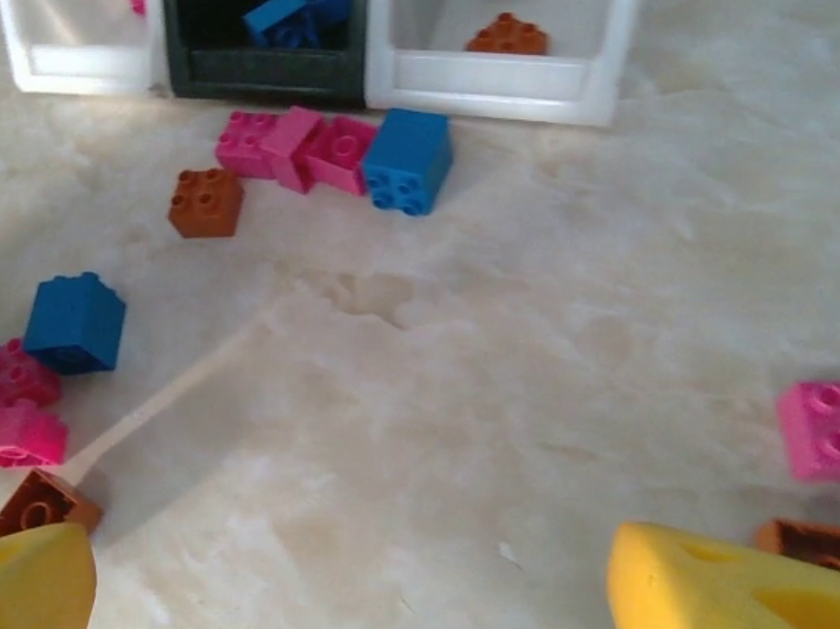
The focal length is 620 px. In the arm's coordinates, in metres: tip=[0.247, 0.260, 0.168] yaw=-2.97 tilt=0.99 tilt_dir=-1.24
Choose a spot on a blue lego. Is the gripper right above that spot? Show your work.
Blue lego: pixel (408, 158)
Going straight down, the gripper lands at: (452, 624)
Error right in the picture ≈ 0.000 m
Error up in the picture ≈ 0.198 m
Picture right, in the arm's axes = (cos(yaw), sin(yaw)) = (cos(-2.97), sin(-2.97)) = (-0.985, -0.171)
Picture up, in the arm's axes = (-sin(yaw), cos(yaw)) = (0.171, -0.985)
Move = error right * picture right + error up * picture up = 0.000 * (-0.985, -0.171) + 0.198 * (0.171, -0.985) = (0.034, -0.195) m
Goal = tip + move = (0.247, 0.260) + (0.034, -0.195) = (0.281, 0.065) m
Distance to move = sqrt(0.034^2 + (-0.195)^2) = 0.198 m
Lined up (within 0.02 m)? 0.198 >= 0.02, so no
